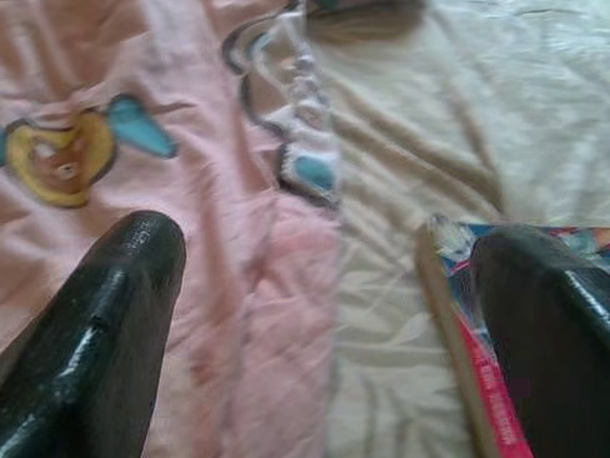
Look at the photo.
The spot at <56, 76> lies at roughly 321 mm from the camera.
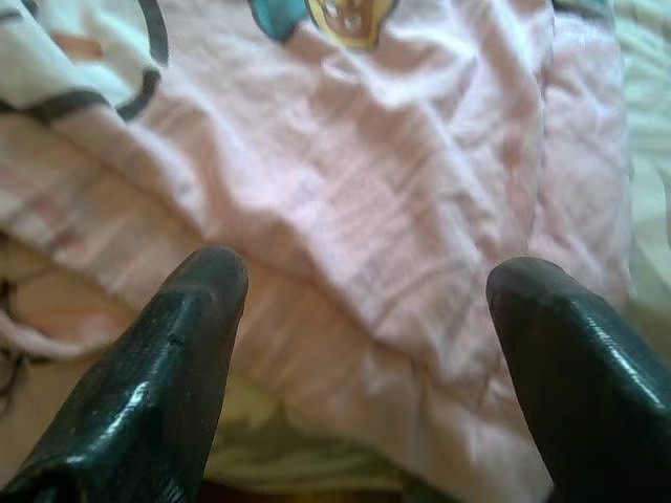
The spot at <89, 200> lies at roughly 200 mm from the camera.
